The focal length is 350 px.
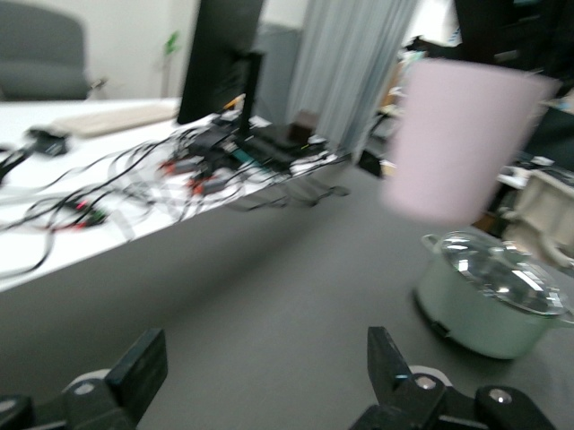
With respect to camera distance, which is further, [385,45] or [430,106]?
[385,45]

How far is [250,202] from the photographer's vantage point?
0.889m

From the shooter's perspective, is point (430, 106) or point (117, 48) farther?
point (117, 48)

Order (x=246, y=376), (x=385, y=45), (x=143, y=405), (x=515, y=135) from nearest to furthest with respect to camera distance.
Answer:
(x=143, y=405)
(x=515, y=135)
(x=246, y=376)
(x=385, y=45)

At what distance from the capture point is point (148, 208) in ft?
2.481

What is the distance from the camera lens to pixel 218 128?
1.124 metres

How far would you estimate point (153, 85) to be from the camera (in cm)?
242.1

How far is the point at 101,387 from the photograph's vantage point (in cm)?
10.6

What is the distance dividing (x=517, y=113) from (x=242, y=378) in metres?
0.445

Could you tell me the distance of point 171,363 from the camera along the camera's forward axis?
0.470 metres

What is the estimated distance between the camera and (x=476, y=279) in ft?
2.009

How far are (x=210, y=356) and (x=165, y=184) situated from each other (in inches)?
19.66

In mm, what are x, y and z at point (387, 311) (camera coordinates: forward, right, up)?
(685, 192, -183)

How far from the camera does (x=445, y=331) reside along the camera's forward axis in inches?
25.89

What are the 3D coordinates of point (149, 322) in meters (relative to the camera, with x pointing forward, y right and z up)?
(0.514, -0.209, -0.154)

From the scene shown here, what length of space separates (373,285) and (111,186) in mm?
622

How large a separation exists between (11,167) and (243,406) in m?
0.704

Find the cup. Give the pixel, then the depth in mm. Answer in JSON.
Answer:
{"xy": [457, 134], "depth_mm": 211}
